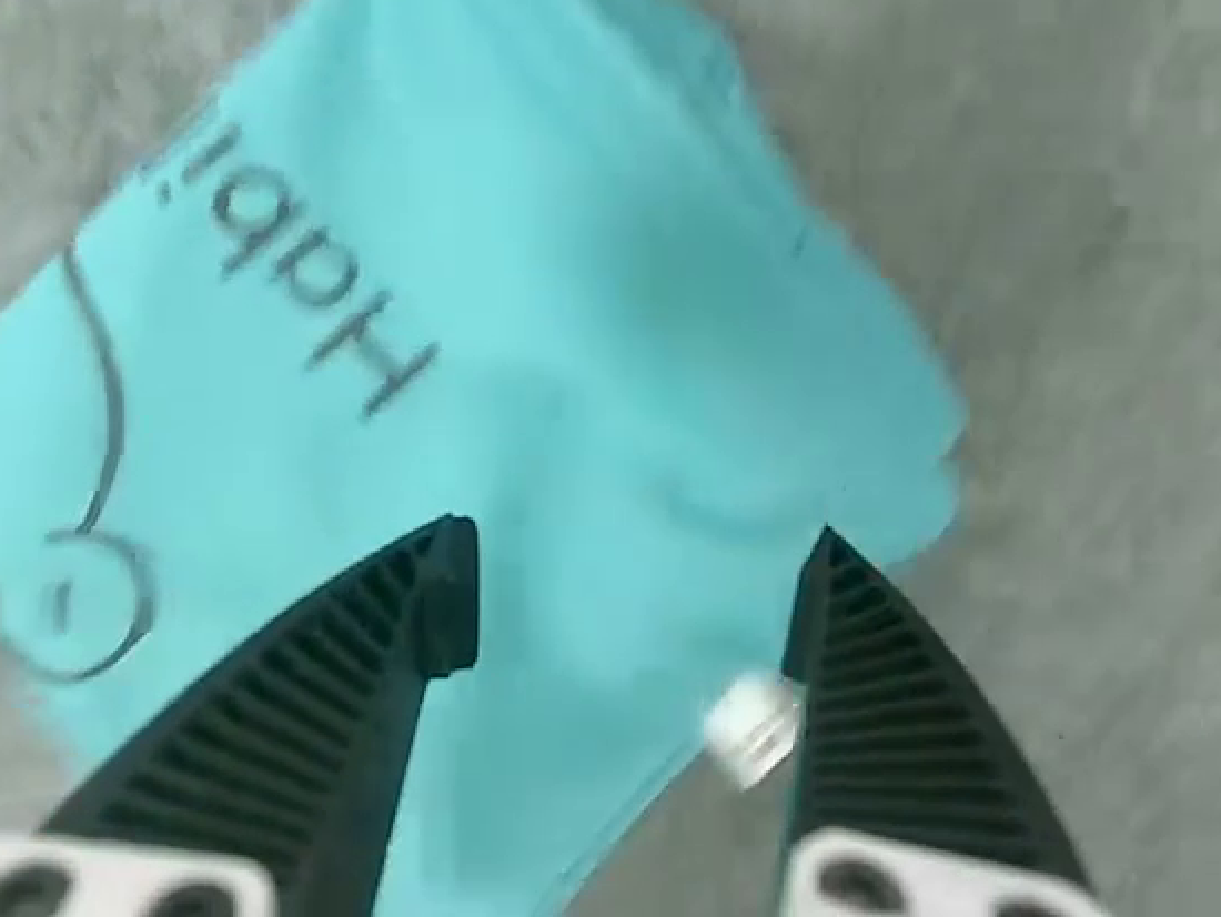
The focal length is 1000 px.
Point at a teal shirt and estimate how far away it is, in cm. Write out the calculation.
Position in the image: (485, 296)
Edge pixels: (157, 159), (708, 714)
Apparent size = √((708 − 157)² + (714 − 159)²) = 782 px
True size ≈ 15.0 cm
Depth = focal length × true size ÷ apparent size = 1000 × 15.0 ÷ 782 = 19.2 cm
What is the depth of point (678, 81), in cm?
18.3
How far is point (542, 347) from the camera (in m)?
0.188
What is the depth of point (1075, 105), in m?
0.195
